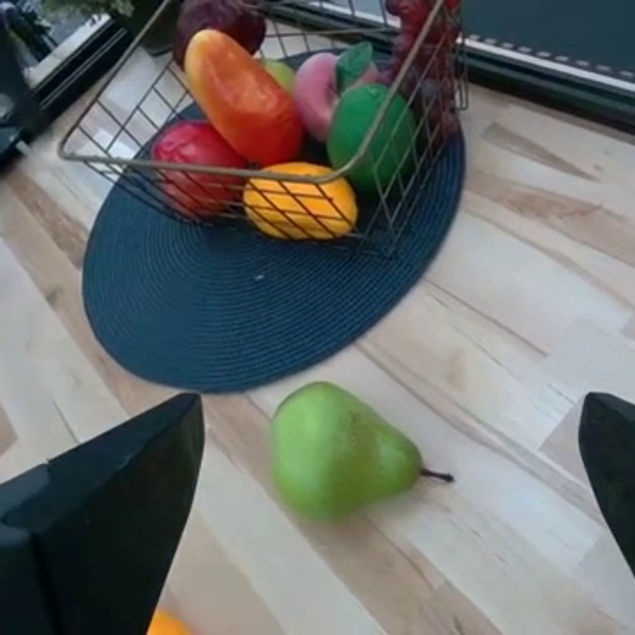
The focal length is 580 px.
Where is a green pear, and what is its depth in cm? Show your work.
Pixel: (344, 457)
Edge pixels: (305, 515), (384, 420)
Size in pixels = √((384 − 305)² + (515 − 420)²) = 124 px
Actual size ≈ 6.7 cm
Depth = focal length × actual size ÷ size in pixels = 580 × 6.7 ÷ 124 = 31.3 cm
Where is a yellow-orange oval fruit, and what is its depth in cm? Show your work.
Pixel: (297, 210)
Edge pixels: (244, 201), (355, 201)
Size in pixels = 355 − 244 = 111 px
Actual size ≈ 8.5 cm
Depth = focal length × actual size ÷ size in pixels = 580 × 8.5 ÷ 111 = 44.4 cm
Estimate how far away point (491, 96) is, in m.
0.471
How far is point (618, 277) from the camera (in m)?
0.353
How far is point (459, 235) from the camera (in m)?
0.414
